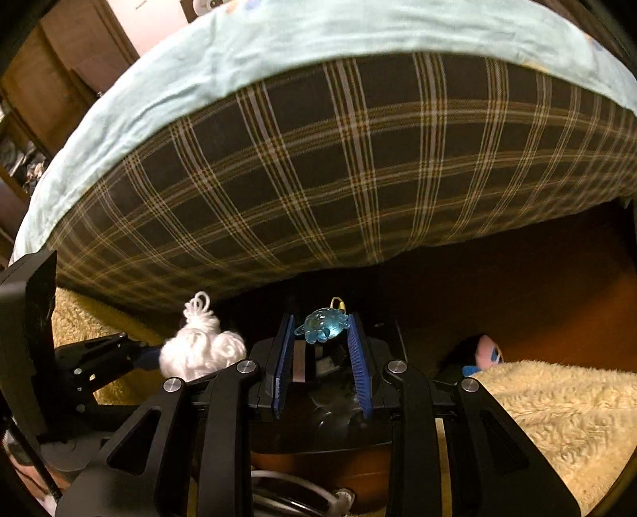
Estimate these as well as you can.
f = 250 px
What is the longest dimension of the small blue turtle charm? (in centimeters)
Roughly 2.5 centimetres.
